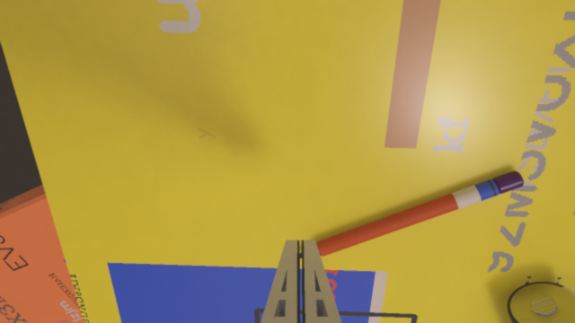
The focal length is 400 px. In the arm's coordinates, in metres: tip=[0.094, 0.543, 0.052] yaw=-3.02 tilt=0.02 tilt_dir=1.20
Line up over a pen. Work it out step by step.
Pen: pixel (421, 213)
Spot straight below the gripper: (301, 177)
Offset right in the picture ≈ 0.056 m
Offset up in the picture ≈ -0.016 m
Picture right, in the arm's axes = (cos(yaw), sin(yaw)) = (cos(-3.02), sin(-3.02)) = (-0.993, -0.121)
Picture up, in the arm's axes = (-sin(yaw), cos(yaw)) = (0.121, -0.993)
Move = offset right · picture right + offset up · picture up = 0.056 · (-0.993, -0.121) + (-0.016) · (0.121, -0.993) = (-0.058, 0.009) m
Goal = tip + move = (0.094, 0.543) + (-0.058, 0.009) = (0.036, 0.552) m
Length of the move = √((-0.058)² + 0.009²) = 0.059 m
Lined up before moving (within 0.02 m)? 0.059 ≥ 0.02, so no
